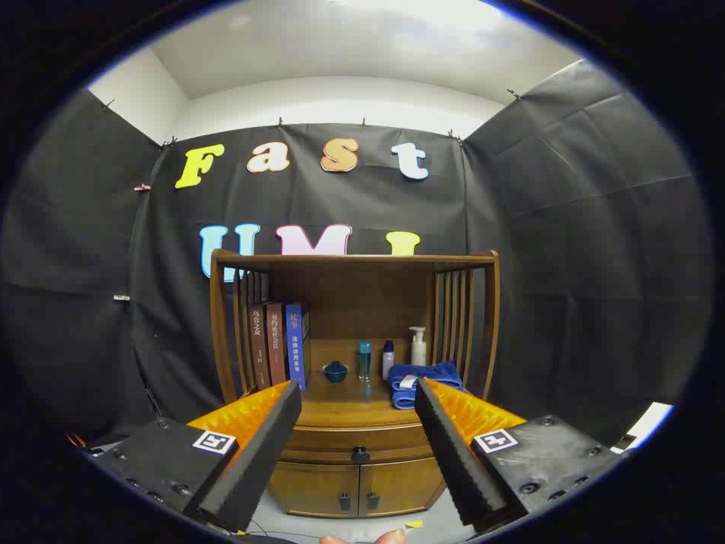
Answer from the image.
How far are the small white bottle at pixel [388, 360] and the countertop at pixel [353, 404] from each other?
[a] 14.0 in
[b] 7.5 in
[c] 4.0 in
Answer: b
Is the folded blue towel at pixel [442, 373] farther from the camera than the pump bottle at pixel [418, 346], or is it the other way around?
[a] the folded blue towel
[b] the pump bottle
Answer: b
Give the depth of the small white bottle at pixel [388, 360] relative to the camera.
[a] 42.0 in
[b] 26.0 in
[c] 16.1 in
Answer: b
